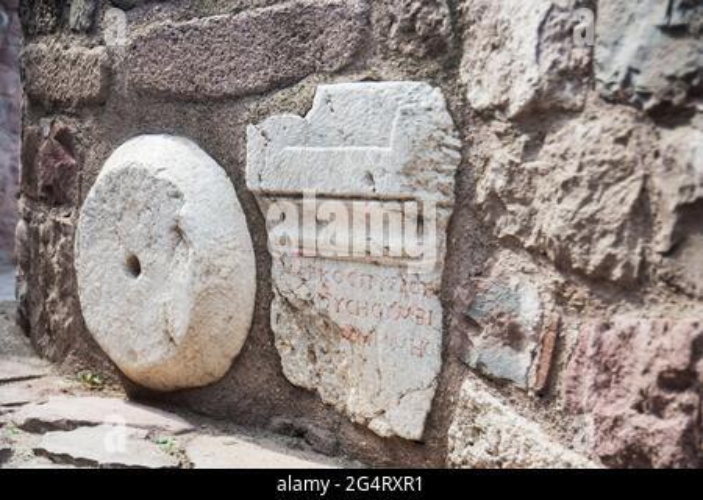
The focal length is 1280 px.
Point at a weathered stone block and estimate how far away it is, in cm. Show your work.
Pixel: (369, 286)
Endpoints: (353, 86), (378, 433)
Apparent size = sqrt((378 - 353)^2 + (433 - 86)^2) = 348 px
Physical size: about 61.8 cm
Distance from the camera = focal length * physical size / apparent size = 1280 * 61.8 / 348 = 227.3 cm
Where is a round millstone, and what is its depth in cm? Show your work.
Pixel: (166, 264)
Endpoints: (150, 136), (178, 386)
Apparent size = sqrt((178 - 150)^2 + (386 - 136)^2) = 252 px
Physical size: about 48.7 cm
Distance from the camera = focal length * physical size / apparent size = 1280 * 48.7 / 252 = 247.4 cm
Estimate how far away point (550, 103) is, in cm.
206.4
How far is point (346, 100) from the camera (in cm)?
229.8
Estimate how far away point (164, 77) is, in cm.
259.1
